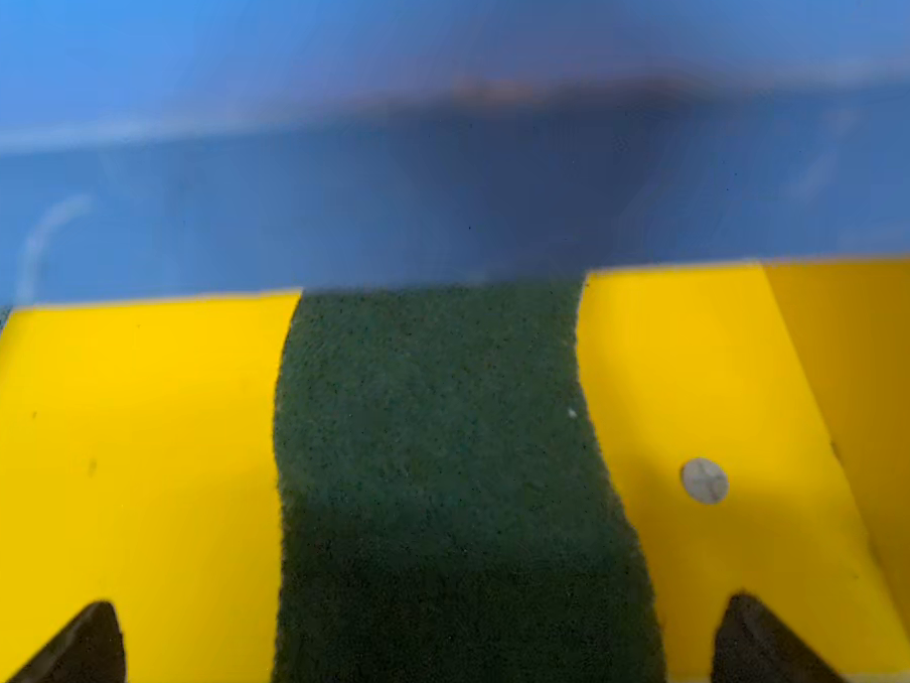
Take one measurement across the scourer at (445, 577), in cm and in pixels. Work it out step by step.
True span ≈ 6.7 cm
Edges: (282, 573), (649, 583)
Span in the image = √((649 − 282)² + (583 − 573)²) = 367 px
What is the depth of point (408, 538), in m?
0.128
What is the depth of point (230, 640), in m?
0.141
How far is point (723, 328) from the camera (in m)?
0.173
